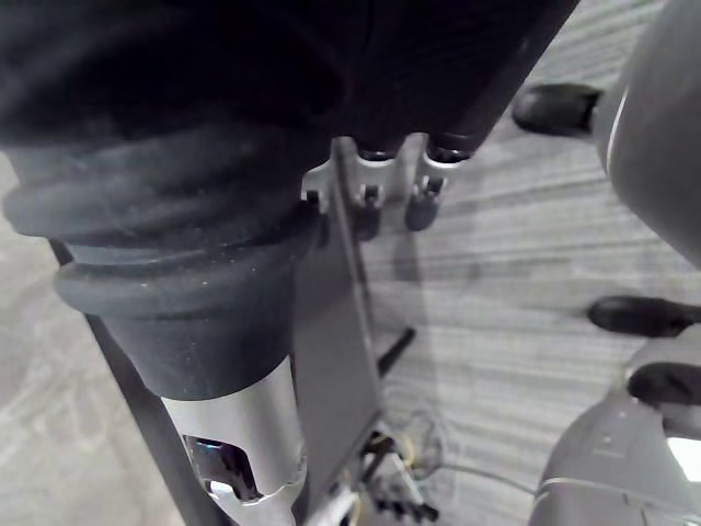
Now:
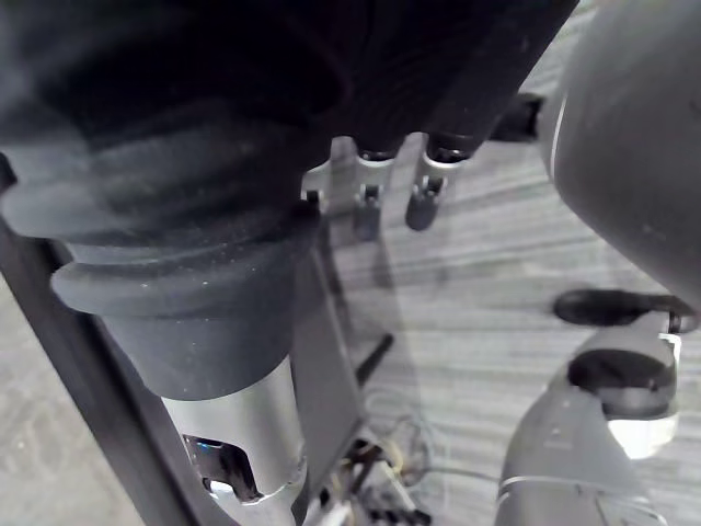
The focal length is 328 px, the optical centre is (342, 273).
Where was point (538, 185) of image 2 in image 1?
[586, 183]
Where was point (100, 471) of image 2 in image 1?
[134, 445]
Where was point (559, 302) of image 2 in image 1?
[595, 308]
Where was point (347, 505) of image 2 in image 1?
[355, 493]
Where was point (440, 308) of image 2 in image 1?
[467, 305]
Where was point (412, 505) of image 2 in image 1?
[420, 499]
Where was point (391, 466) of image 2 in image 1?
[402, 458]
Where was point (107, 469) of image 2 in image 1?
[142, 443]
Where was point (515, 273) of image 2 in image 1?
[551, 274]
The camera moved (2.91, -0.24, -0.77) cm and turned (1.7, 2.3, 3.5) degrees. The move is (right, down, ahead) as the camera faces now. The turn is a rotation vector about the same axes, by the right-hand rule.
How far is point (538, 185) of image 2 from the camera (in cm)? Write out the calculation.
In image 1: (586, 183)
Lens distortion: small
Corrected for the turn = (586, 183) rotated by (-1.7, -2.3, -3.5) degrees = (559, 182)
Parallax in x = 559 − 538 = 21 px
Pixels from centre = 559 − 342 = 217 px
Depth = (focal length × move right − pixels from centre × move ahead) / parallax = (328 × 2.91 − 217 × (-0.77)) / 21 = (954.48 − (-167.09)) / 21 = 1121.57 / 21 = 53.4 cm
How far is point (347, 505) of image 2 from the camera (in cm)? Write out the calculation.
In image 1: (355, 493)
Lens distortion: small
Corrected for the turn = (355, 493) rotated by (-1.7, -2.3, -3.5) degrees = (356, 506)
Parallax in x = 356 − 347 = 9 px, too small to triangulate
Estimated depth ≈ 90.1 cm
